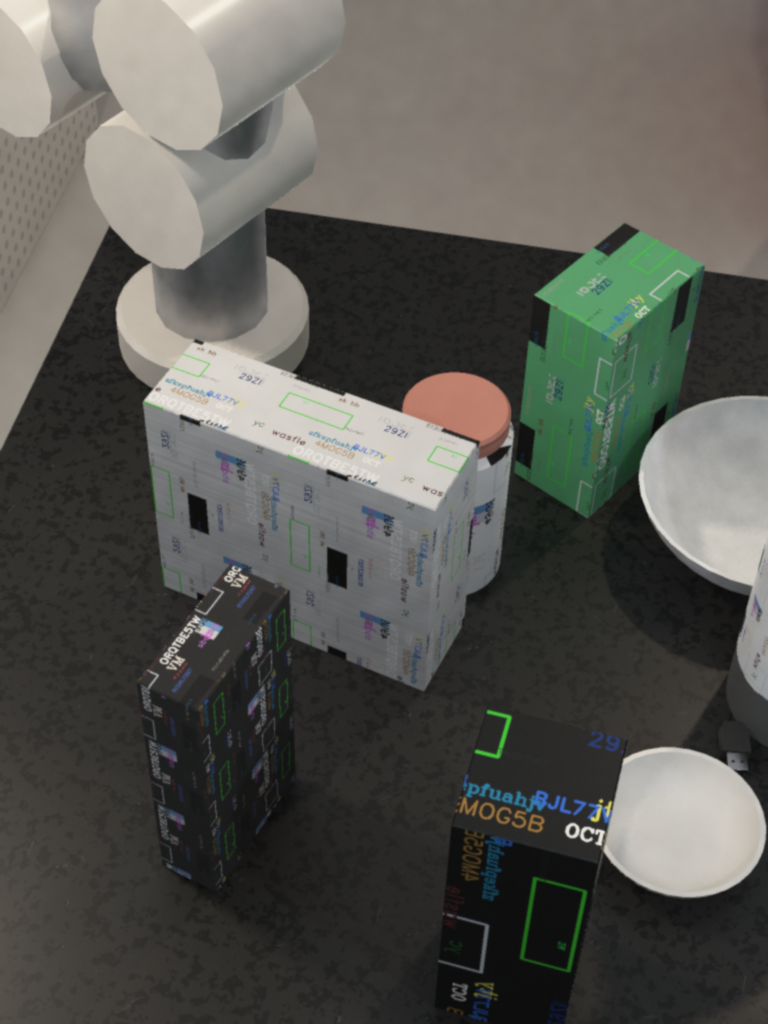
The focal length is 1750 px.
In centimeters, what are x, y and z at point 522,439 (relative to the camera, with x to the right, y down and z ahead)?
(9.3, -4.9, 117.8)

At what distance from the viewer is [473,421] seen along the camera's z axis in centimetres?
103.9

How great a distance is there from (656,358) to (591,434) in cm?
6.4

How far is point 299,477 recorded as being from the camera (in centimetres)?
99.0

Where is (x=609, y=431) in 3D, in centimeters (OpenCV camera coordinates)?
(14.5, -5.2, 112.7)

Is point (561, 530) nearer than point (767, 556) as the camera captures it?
No

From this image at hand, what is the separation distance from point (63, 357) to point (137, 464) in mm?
123

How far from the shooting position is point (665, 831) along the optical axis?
3.326 ft

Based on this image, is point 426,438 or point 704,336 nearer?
point 426,438

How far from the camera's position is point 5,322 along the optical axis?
2460 millimetres

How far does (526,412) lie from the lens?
1.158 m

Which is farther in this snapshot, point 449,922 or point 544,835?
point 449,922

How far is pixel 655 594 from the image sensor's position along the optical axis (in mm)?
1137

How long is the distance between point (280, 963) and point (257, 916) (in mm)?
32

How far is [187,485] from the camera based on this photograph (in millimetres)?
1045

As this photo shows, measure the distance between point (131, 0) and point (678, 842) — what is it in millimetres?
583

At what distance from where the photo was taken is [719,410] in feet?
3.897
